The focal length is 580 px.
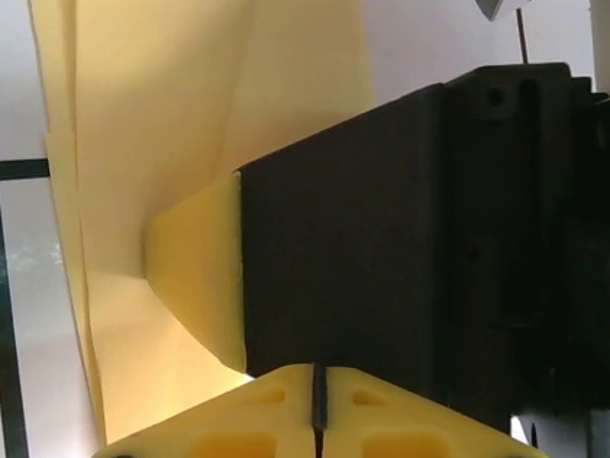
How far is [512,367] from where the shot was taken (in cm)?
8.6

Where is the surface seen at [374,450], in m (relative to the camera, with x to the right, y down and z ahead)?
(0.008, 0.026, 0.070)

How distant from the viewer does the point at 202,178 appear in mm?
139

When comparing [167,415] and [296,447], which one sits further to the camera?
[167,415]

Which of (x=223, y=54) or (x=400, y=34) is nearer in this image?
(x=223, y=54)

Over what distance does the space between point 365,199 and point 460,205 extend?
0.01 m

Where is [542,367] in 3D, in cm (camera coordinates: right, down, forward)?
(3.6, 2.1, 8.9)

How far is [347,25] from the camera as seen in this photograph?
0.17 meters

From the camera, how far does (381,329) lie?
0.09m

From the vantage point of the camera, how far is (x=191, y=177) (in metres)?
0.14

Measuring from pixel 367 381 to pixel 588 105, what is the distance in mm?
55

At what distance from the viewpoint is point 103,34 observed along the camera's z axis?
125 millimetres

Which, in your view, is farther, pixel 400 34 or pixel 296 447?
pixel 400 34

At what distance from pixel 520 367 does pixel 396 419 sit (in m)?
0.03

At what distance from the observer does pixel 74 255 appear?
0.12 metres

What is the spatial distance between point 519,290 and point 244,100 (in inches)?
3.44

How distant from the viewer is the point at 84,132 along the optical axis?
0.400 ft

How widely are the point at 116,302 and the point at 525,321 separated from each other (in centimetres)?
8.3

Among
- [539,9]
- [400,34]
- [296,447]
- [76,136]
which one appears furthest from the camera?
[539,9]

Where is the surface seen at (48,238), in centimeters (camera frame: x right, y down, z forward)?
(-5.2, 0.2, 11.8)

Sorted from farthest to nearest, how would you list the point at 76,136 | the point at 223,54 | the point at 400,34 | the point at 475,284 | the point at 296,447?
1. the point at 400,34
2. the point at 223,54
3. the point at 76,136
4. the point at 475,284
5. the point at 296,447

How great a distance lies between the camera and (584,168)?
0.282 feet

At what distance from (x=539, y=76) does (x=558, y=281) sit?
0.03 metres
